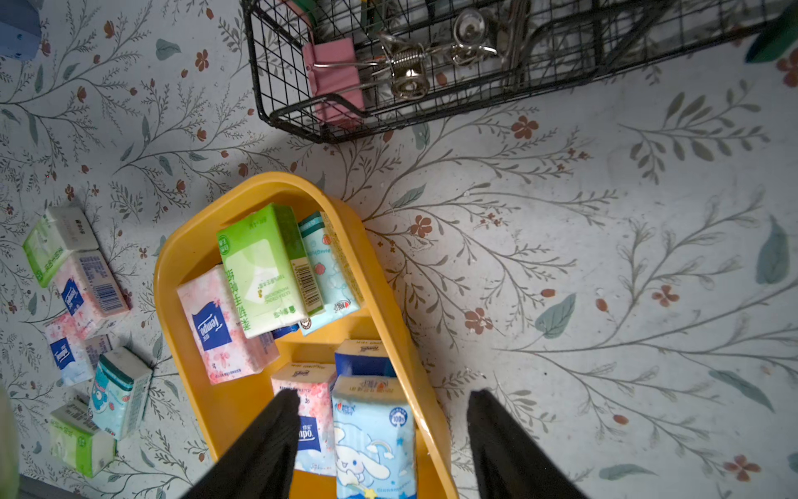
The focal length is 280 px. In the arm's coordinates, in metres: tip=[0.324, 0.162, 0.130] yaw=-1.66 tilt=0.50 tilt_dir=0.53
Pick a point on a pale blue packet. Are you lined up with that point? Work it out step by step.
Pale blue packet: pixel (372, 414)
Spot straight below the gripper: (438, 303)
Error right in the image ≈ -0.031 m
Error up in the image ≈ -0.051 m
Image right, in the arm's axes = (cos(yaw), sin(yaw)) = (cos(-1.66), sin(-1.66)) = (-0.089, -0.996)
Image up, in the arm's axes = (-sin(yaw), cos(yaw)) = (0.996, -0.089)
Move = error right · image right + error up · image up = -0.031 · (-0.089, -0.996) + (-0.051) · (0.996, -0.089) = (-0.048, 0.035) m
New position = tip + move = (0.324, 0.162) + (-0.048, 0.035) = (0.276, 0.197) m
Distance to move = √((-0.048)² + 0.035²) = 0.059 m
Lined up (within 0.02 m)? 0.059 ≥ 0.02, so no
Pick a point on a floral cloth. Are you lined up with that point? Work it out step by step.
Floral cloth: pixel (583, 224)
Spot straight below the gripper: (438, 303)
Error right in the image ≈ 0.094 m
Error up in the image ≈ 0.058 m
Image right, in the arm's axes = (cos(yaw), sin(yaw)) = (cos(-1.66), sin(-1.66)) = (-0.089, -0.996)
Image up, in the arm's axes = (-sin(yaw), cos(yaw)) = (0.996, -0.089)
Move = error right · image right + error up · image up = 0.094 · (-0.089, -0.996) + 0.058 · (0.996, -0.089) = (0.049, -0.099) m
New position = tip + move = (0.324, 0.162) + (0.049, -0.099) = (0.373, 0.063) m
Distance to move = √(0.049² + (-0.099)²) = 0.110 m
Lined up (within 0.02 m)? 0.110 ≥ 0.02, so no
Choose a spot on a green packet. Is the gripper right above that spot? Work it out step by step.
Green packet: pixel (264, 258)
Spot straight below the gripper: (438, 303)
Error right in the image ≈ -0.105 m
Error up in the image ≈ 0.036 m
Image right, in the arm's axes = (cos(yaw), sin(yaw)) = (cos(-1.66), sin(-1.66)) = (-0.089, -0.996)
Image up, in the arm's axes = (-sin(yaw), cos(yaw)) = (0.996, -0.089)
Move = error right · image right + error up · image up = -0.105 · (-0.089, -0.996) + 0.036 · (0.996, -0.089) = (0.045, 0.101) m
New position = tip + move = (0.324, 0.162) + (0.045, 0.101) = (0.369, 0.263) m
Distance to move = √(0.045² + 0.101²) = 0.111 m
Lined up (within 0.02 m)? 0.111 ≥ 0.02, so no
